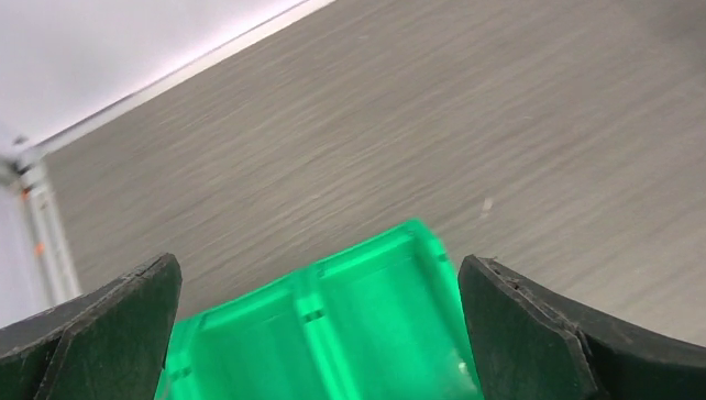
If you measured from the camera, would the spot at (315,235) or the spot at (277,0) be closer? spot at (315,235)
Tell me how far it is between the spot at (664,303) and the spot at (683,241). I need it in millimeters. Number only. 64
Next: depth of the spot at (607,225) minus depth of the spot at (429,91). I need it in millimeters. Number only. -76
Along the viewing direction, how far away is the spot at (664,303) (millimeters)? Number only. 437
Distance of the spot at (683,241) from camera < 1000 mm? Yes
